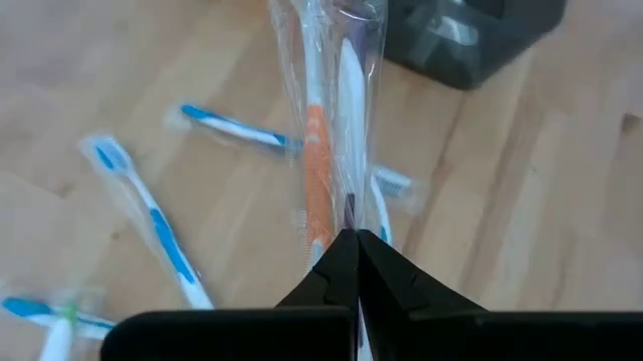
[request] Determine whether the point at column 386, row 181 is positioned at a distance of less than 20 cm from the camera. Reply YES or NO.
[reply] NO
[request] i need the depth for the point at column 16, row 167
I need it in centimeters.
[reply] approx. 22.9 cm
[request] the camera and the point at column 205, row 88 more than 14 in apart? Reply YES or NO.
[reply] NO
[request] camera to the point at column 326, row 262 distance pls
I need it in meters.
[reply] approx. 0.079 m
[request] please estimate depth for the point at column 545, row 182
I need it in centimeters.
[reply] approx. 26.9 cm
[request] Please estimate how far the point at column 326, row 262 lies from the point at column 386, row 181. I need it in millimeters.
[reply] approx. 174 mm
